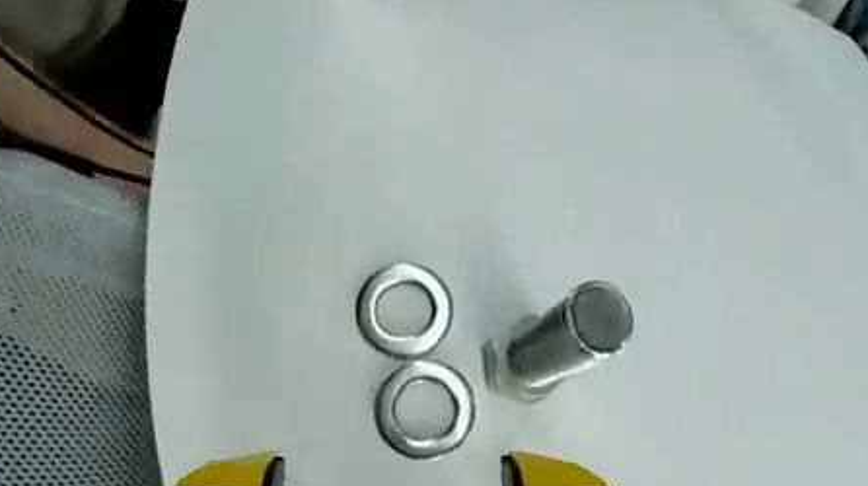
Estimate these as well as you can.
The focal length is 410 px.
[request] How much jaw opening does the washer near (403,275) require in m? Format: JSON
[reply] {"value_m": 0.036}
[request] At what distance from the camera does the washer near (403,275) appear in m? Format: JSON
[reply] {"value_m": 0.162}
